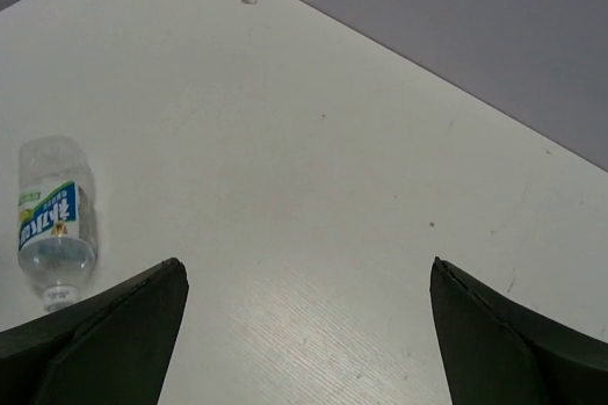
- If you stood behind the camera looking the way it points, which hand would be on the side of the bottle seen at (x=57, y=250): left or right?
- left
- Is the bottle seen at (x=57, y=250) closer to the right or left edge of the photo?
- left
